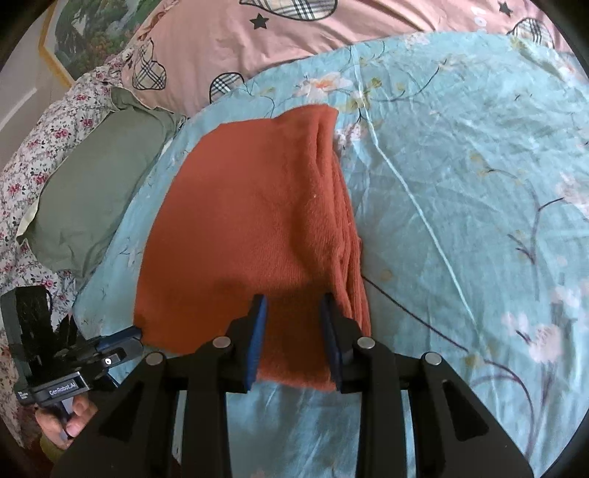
Say which is nearer to the lens: the spot at (398,219) or the spot at (170,74). Answer in a sentence.
The spot at (398,219) is in front.

Measured from the camera, is the spot at (394,160) farther than the spot at (344,236)?
yes

what is distance of the spot at (473,153) to the camera
Answer in a sentence.
That's 131 mm.

distance from camera to the spot at (137,127)? Answer in a sentence.
It's 510 mm away.

how far away is the spot at (454,250) from the camera in this shot
Tell me briefly.
106 mm or so.

how far apart the spot at (394,160) and the spot at (454,250)
Tell me briefly.
Somewhere around 107 mm.

What distance is there between the spot at (398,219) and the spot at (137,127)? Answer in a sentence.
I get 743 mm.

